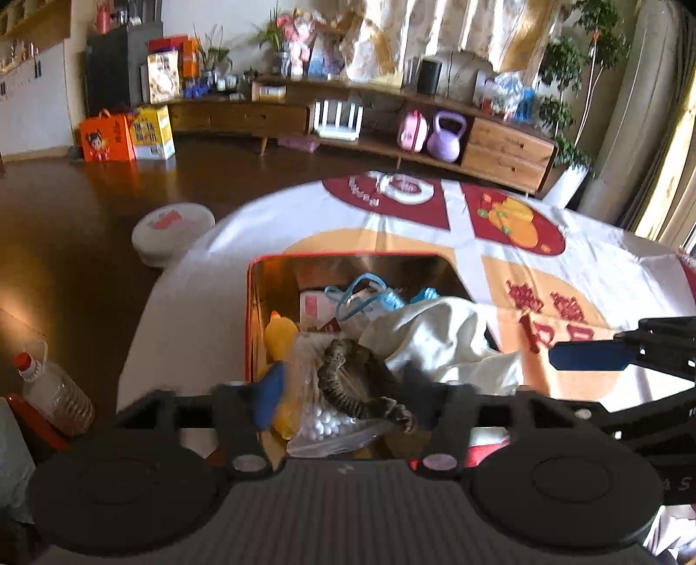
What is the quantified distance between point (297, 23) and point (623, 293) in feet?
6.27

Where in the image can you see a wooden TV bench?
[392, 126]

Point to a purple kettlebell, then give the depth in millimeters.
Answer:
[446, 137], 1512 millimeters

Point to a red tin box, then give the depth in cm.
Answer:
[252, 322], 23.3 cm

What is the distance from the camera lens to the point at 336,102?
1595mm

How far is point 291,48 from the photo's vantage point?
4.728 feet

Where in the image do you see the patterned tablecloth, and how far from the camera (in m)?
(566, 270), 0.437 m

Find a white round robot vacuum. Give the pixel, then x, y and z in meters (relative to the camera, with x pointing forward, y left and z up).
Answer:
(174,230), at (0.865, 0.506, 0.175)

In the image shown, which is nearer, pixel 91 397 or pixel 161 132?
pixel 91 397

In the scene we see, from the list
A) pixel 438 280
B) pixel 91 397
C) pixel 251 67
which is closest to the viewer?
pixel 438 280

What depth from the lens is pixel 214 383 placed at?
24.3cm

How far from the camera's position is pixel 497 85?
136.0 cm

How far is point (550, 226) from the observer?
53.8 centimetres

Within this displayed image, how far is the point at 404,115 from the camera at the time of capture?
161.8 cm

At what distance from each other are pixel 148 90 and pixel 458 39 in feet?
5.95

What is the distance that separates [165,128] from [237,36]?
72.9 cm

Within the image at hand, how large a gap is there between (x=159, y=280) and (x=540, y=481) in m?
0.37

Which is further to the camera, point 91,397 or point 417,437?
point 91,397

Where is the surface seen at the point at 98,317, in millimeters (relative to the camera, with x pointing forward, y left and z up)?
(853, 817, -90)

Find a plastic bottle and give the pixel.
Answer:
(55, 391)

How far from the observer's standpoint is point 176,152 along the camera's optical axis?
1.71 m

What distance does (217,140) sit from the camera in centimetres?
183.8

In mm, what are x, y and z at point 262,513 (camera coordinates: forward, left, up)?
(44, 14, -38)
